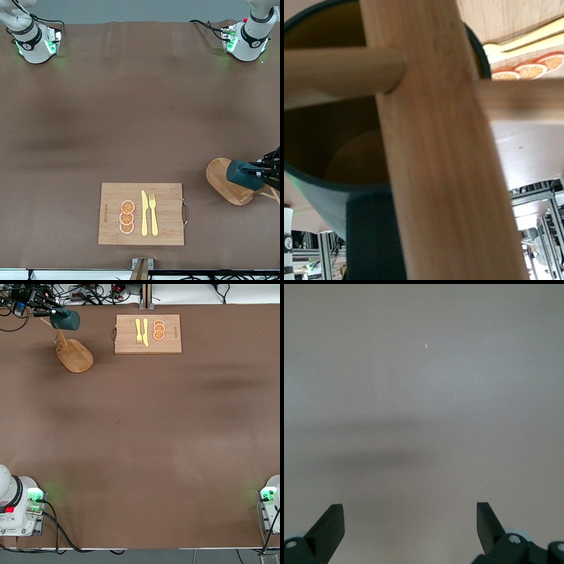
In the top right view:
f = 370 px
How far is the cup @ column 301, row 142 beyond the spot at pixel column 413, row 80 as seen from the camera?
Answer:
Close to 3.0in.
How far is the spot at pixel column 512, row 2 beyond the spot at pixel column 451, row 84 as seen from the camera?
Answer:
Close to 13.8in.
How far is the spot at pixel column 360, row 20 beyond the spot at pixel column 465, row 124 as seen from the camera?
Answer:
Close to 2.8in.
